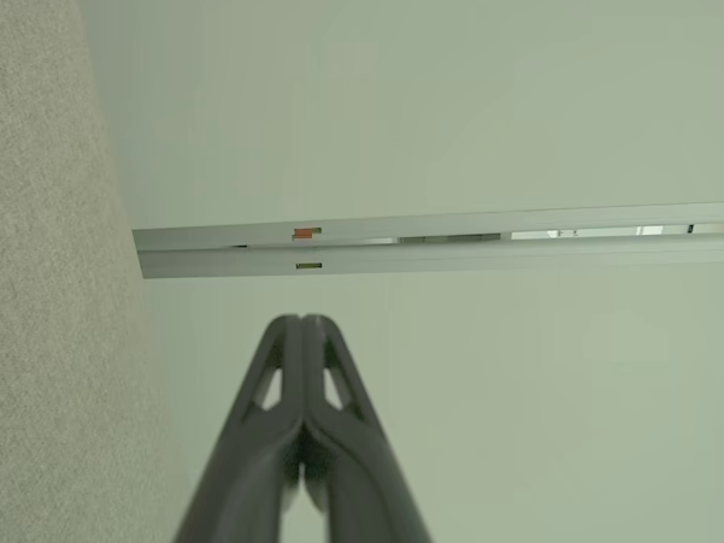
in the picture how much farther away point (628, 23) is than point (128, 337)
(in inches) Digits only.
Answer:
11
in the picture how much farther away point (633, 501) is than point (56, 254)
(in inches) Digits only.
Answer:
28
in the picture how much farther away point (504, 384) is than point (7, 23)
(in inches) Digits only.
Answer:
25
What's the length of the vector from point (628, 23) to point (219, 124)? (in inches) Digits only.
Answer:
18
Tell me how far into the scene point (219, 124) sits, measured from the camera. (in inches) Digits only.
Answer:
28
